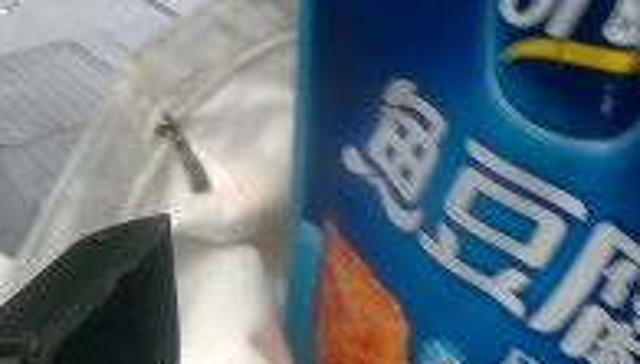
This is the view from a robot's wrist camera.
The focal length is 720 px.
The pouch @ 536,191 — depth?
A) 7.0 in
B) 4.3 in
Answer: A) 7.0 in
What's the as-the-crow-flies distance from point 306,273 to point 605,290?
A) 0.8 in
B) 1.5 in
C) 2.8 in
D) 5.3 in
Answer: D) 5.3 in
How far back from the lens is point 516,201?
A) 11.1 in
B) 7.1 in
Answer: B) 7.1 in
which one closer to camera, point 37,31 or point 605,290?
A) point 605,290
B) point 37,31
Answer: A) point 605,290
